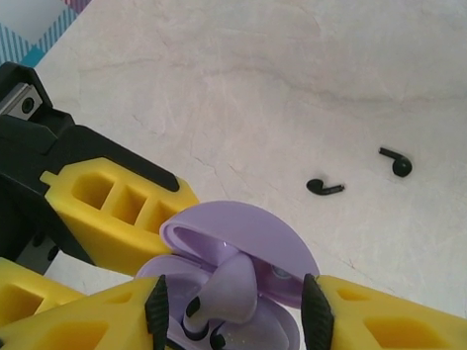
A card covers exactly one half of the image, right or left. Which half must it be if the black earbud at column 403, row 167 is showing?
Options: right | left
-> left
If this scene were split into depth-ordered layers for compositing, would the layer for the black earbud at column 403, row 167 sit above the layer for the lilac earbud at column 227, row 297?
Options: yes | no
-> no
